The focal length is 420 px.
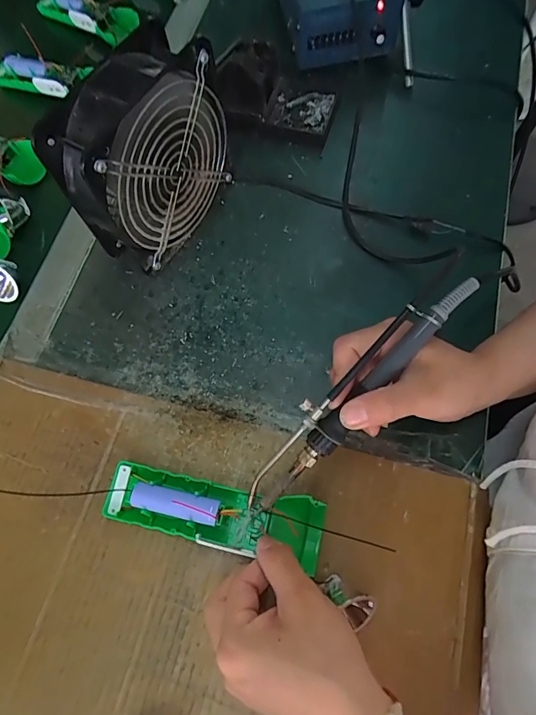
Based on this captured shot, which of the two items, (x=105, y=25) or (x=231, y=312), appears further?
(x=105, y=25)

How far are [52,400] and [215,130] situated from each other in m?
0.26

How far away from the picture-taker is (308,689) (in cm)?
20.7

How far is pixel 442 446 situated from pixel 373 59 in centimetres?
34.7

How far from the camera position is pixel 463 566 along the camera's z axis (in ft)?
1.00

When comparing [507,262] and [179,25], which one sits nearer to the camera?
[507,262]

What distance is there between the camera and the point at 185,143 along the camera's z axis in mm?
327

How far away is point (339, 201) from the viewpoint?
40.8cm

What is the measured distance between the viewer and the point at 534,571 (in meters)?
0.24

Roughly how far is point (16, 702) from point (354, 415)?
29.6cm

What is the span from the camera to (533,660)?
22.3 centimetres

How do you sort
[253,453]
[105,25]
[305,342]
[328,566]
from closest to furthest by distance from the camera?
[328,566], [253,453], [305,342], [105,25]

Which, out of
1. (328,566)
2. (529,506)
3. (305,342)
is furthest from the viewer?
(305,342)

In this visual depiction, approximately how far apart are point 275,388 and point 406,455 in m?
0.12

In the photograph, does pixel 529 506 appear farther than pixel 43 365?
No

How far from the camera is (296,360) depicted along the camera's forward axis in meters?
0.37

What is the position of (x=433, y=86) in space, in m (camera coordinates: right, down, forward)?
(0.159, -0.260, 0.406)

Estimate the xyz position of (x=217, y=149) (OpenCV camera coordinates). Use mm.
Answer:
(-42, -176, 358)

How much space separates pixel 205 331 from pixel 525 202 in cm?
99.0

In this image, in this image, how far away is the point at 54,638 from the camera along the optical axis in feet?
0.98

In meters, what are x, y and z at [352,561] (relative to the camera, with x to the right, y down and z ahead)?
(0.059, 0.144, 0.298)

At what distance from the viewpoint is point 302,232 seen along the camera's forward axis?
40.9cm

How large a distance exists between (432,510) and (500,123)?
425mm
